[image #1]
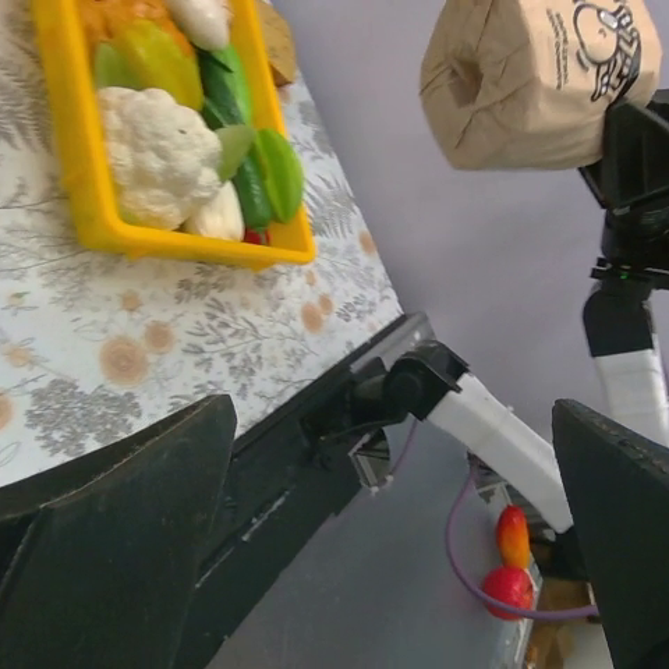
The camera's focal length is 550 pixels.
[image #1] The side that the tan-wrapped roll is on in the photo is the right.
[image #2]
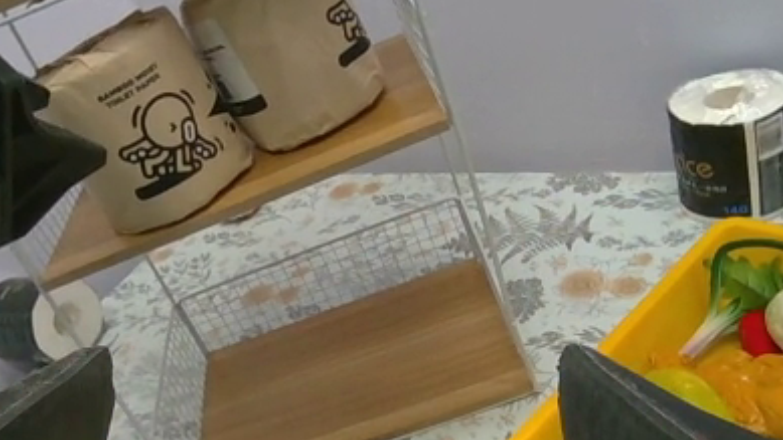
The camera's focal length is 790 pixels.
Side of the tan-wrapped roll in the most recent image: left.
